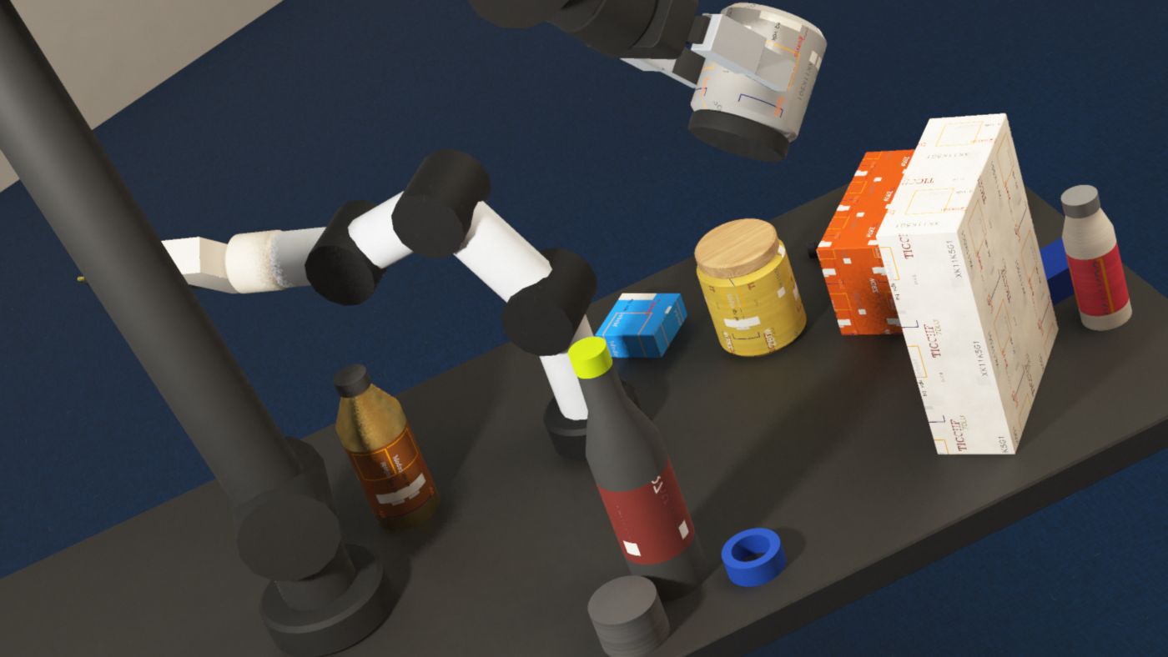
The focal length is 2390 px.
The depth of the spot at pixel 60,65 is 4.46 metres.
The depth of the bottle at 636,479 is 1.83 metres.
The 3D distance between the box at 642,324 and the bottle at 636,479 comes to 0.38 metres.
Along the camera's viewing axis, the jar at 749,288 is 2.09 metres out.
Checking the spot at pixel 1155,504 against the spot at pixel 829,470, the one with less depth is the spot at pixel 829,470.
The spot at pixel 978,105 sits 3.61 metres from the camera.
